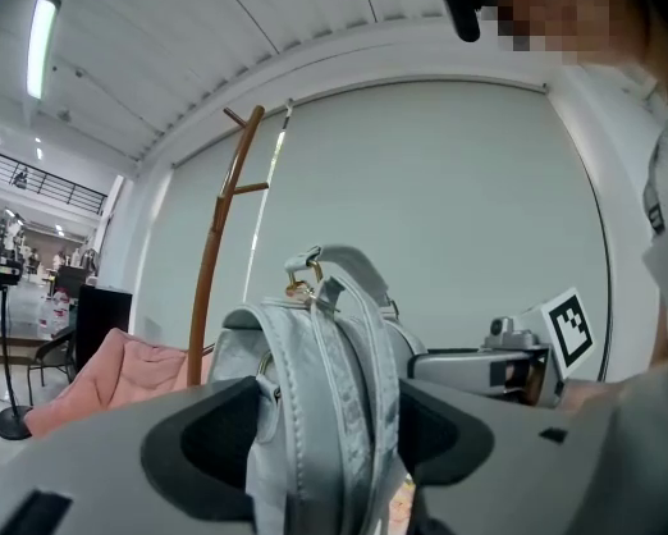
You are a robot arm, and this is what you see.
The distance from the camera to the spot at pixel (233, 215) is 114.2 cm.
From where the picture was taken, the spot at pixel (341, 173) is about 93.3 cm away.
The distance from the camera to the spot at pixel (306, 161) is 103.4 cm.
The spot at pixel (358, 188) lies at roughly 87.6 cm from the camera.
